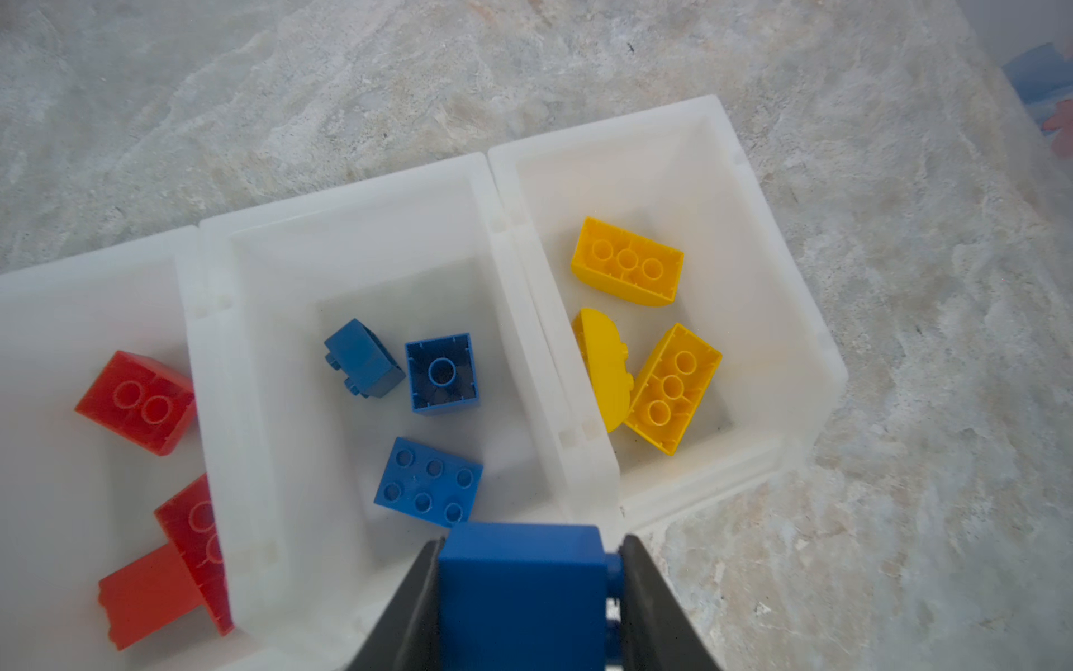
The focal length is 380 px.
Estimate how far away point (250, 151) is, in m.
0.248
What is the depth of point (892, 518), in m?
0.229
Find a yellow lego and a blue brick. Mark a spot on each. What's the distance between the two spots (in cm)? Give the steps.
Yellow lego: pixel (683, 359), depth ≈ 21.9 cm
Blue brick: pixel (441, 357), depth ≈ 19.2 cm
Gap across the image ≈ 13.4 cm
Depth gap = 21.9 - 19.2 = 2.7 cm
Total distance = √(gap across the image² + depth gap²) = √(13.4² + 2.7²) = 13.7 cm
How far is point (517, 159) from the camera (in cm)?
17.1
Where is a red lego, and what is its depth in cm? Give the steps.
Pixel: (139, 397)
Edge pixels: (98, 377), (188, 425)
Size in the image = √((188 - 98)² + (425 - 377)²) = 102 px
Physical size ≈ 5.1 cm
Depth = focal length · physical size / size in the image = 380 · 5.1 / 102 = 19.0 cm
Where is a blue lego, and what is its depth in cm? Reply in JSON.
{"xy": [359, 355], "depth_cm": 18.9}
